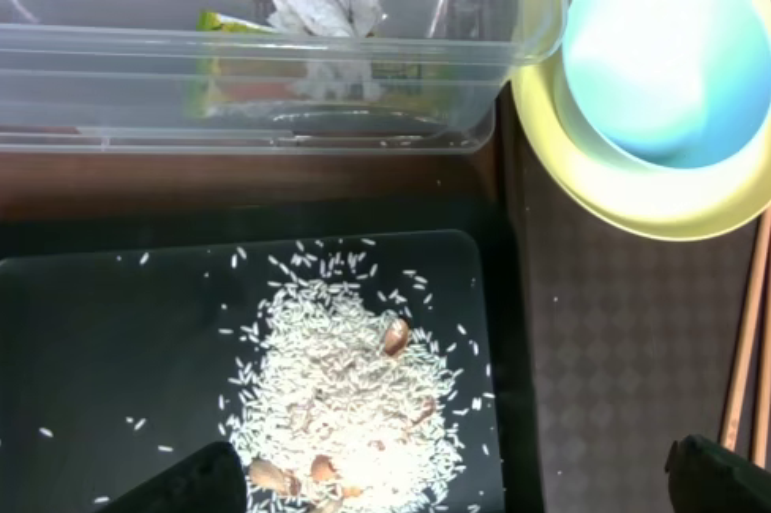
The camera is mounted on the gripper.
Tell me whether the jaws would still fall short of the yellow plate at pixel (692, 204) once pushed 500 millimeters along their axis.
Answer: No.
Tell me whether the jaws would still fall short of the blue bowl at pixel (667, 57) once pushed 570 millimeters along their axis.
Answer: No.
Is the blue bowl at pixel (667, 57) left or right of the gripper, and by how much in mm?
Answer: right by 133
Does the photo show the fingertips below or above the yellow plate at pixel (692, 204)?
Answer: Below.
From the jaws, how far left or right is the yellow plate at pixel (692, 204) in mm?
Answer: right by 143
